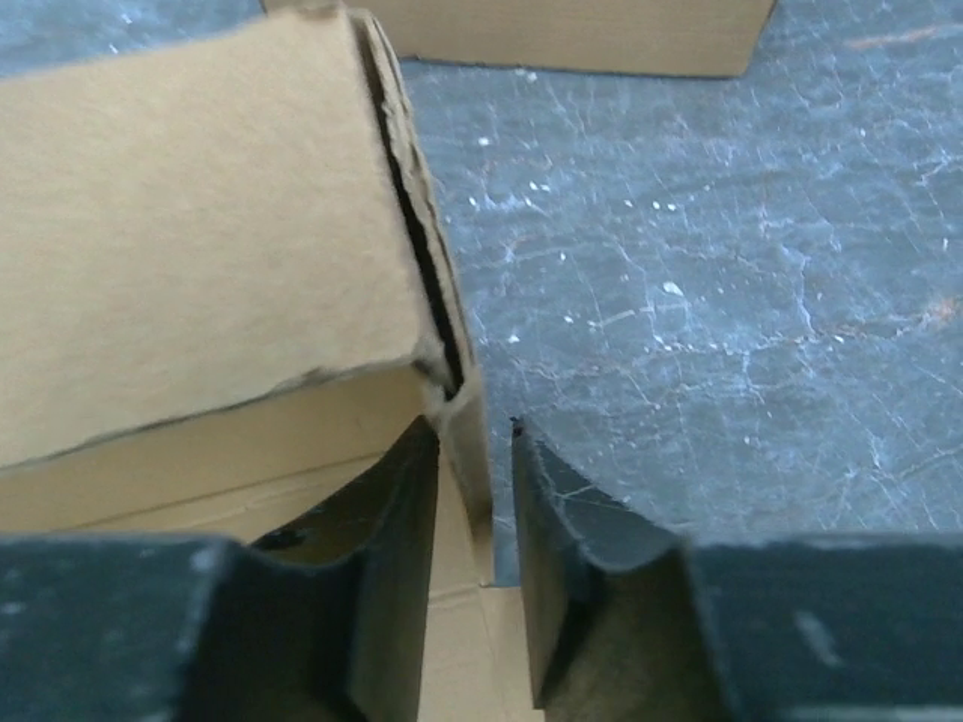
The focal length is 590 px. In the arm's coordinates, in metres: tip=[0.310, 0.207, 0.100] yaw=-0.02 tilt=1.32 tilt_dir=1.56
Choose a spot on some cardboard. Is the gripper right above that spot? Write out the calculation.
Cardboard: at (707, 38)
Going straight down, the gripper lands at: (481, 501)
Gap right in the picture ≈ 0.115 m
Gap up in the picture ≈ 0.227 m
Picture right, in the arm's axes = (cos(yaw), sin(yaw)) = (cos(-0.02), sin(-0.02)) = (1.000, -0.020)
Picture up, in the arm's axes = (-sin(yaw), cos(yaw)) = (0.020, 1.000)
Move = gap right × picture right + gap up × picture up = 0.115 × (1.000, -0.020) + 0.227 × (0.020, 1.000) = (0.120, 0.225) m
New position = tip + move = (0.310, 0.207) + (0.120, 0.225) = (0.430, 0.432) m
Length of the move = √(0.120² + 0.225²) = 0.255 m
Lined up (within 0.02 m)? 0.255 ≥ 0.02, so no
